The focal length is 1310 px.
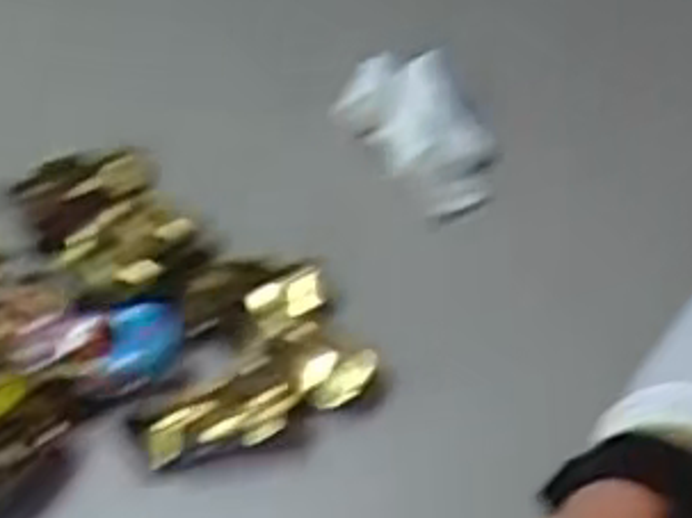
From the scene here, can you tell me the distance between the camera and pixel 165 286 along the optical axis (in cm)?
57.2

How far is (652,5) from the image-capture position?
0.871 m

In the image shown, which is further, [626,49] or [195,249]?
[626,49]

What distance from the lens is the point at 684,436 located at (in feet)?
1.225

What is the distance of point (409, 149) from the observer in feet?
2.000

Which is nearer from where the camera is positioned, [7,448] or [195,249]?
[7,448]

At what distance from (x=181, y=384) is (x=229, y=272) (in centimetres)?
5.7

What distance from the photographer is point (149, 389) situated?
1.694 ft

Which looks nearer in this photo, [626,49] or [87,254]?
[87,254]

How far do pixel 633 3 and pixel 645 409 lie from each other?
525 millimetres

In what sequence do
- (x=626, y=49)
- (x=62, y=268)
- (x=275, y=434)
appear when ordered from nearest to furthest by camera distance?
(x=275, y=434), (x=62, y=268), (x=626, y=49)

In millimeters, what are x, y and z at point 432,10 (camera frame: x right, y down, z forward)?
(70, -199, 1063)

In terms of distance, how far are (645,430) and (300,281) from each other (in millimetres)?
207

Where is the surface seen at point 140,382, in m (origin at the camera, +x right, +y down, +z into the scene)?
(-0.080, 0.048, 0.515)

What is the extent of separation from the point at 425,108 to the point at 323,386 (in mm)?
178

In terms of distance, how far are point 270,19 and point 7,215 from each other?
0.224m

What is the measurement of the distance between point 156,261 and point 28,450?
0.372 ft

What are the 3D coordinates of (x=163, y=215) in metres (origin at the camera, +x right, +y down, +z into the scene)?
(-0.084, -0.020, 0.611)

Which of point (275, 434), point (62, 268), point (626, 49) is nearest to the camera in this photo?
point (275, 434)

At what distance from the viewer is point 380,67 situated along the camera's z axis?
0.628 m

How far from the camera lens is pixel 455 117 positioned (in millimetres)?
617

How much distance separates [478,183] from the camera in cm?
61.0

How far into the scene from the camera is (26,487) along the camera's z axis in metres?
0.480
